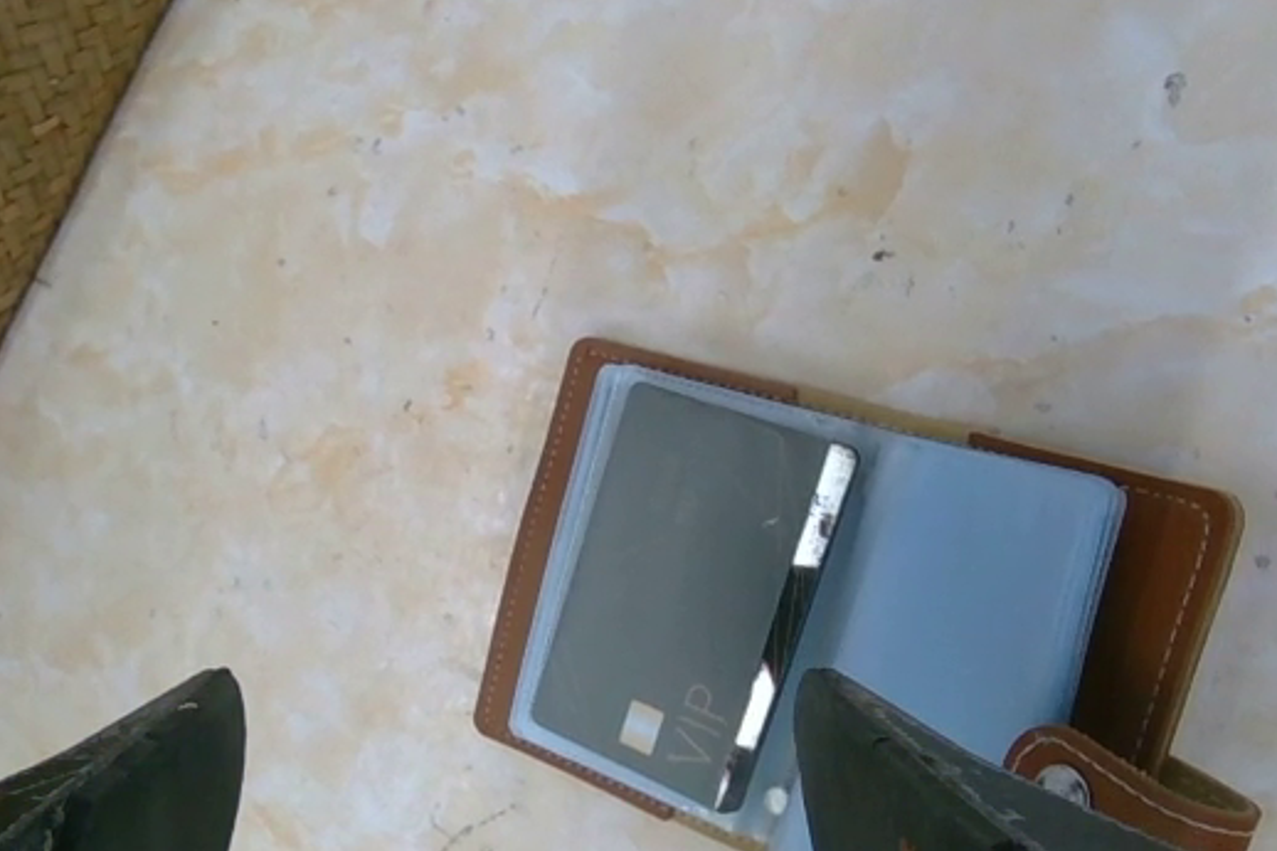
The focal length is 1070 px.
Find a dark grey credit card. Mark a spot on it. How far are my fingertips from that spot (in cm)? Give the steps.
Where the fingertips would meet: pixel (519, 689), depth ≈ 14.9 cm
Dark grey credit card: pixel (689, 598), depth ≈ 23.8 cm
Ahead = object depth - fingertip depth = 23.8 - 14.9 = 8.9 cm
Right of the fingertips ≈ 3.5 cm
Down from the fingertips ≈ -0.8 cm
Total distance = sqrt(ahead^2 + right^2 + down^2) = sqrt(8.9^2 + 3.5^2 + (-0.8)^2) = 9.6 cm
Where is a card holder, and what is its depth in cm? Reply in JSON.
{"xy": [1103, 763], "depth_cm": 16.0}
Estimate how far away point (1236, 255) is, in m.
0.20
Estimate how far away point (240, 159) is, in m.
0.32
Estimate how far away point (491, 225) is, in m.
0.28
